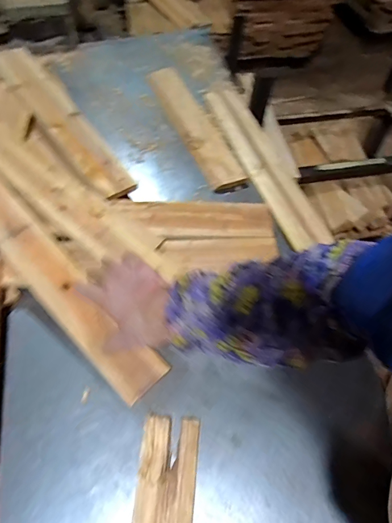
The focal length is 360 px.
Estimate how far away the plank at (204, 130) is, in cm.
85.7
